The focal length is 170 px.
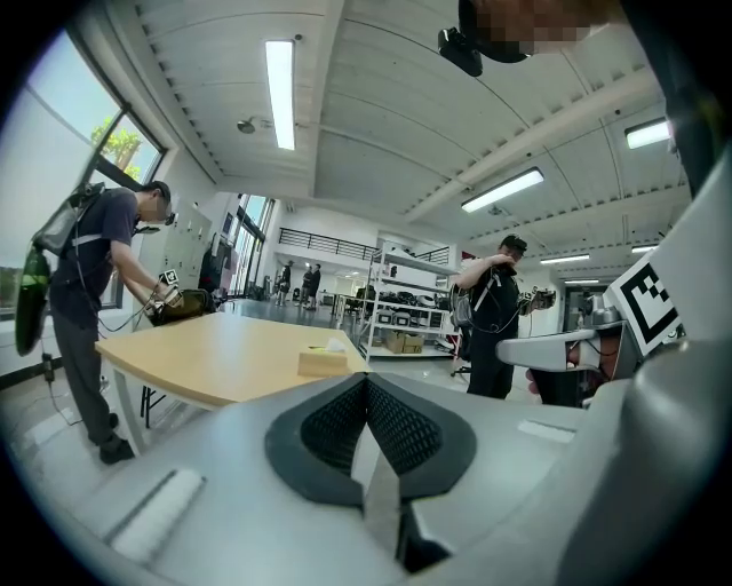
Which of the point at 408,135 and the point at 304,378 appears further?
the point at 408,135

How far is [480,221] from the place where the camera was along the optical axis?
2.917 metres

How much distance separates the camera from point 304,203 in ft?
9.522

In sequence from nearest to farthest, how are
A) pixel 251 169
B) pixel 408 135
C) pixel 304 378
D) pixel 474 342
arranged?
pixel 304 378, pixel 474 342, pixel 408 135, pixel 251 169

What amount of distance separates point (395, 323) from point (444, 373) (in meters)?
1.164

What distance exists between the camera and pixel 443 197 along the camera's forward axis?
7.549 ft

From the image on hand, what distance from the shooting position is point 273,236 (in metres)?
4.693

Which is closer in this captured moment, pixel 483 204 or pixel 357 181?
pixel 483 204

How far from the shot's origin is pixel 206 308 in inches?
99.87

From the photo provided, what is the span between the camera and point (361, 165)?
6.852 feet

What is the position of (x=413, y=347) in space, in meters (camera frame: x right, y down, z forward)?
(0.824, 0.980, 2.813)

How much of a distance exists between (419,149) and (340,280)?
4.518 meters

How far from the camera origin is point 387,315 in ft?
9.362

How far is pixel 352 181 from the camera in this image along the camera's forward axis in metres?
2.474

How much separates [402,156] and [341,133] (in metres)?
0.789

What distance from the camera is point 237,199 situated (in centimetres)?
312.5

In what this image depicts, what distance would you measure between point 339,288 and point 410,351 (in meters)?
3.546

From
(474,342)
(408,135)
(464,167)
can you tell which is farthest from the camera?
(464,167)

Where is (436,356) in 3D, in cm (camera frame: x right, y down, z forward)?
(145.2, 135.8, 325.4)

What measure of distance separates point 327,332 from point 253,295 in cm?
472.7

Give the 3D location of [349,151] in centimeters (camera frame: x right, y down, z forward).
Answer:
(-20.1, -176.2, 184.4)

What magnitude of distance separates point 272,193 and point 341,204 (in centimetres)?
123.9
